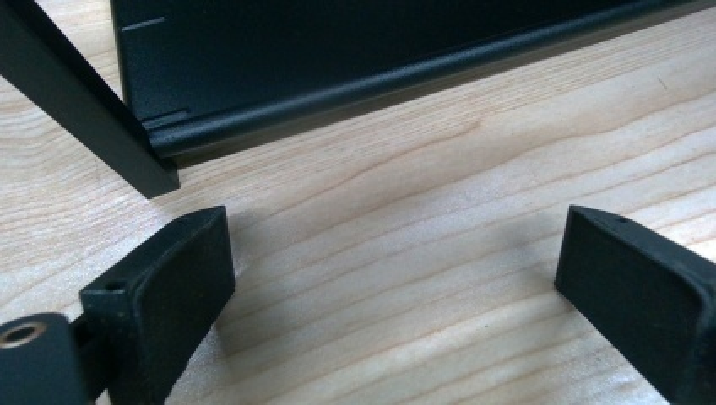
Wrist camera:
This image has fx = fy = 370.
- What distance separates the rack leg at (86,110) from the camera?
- 87 mm
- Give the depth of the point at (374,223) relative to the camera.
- 125 mm
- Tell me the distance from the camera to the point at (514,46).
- 135 mm
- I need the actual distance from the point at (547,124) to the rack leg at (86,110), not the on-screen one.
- 149 mm
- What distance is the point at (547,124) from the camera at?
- 141 mm
